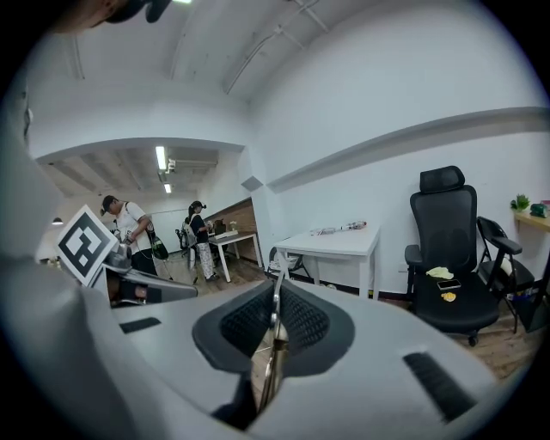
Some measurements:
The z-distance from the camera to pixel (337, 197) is 1.26 meters.
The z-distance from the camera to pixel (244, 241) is 2.97 meters.
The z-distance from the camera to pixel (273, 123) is 1.53 meters.
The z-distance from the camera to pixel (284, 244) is 1.13 meters.
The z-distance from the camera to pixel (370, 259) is 1.05 meters.
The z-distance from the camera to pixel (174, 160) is 2.61 meters.
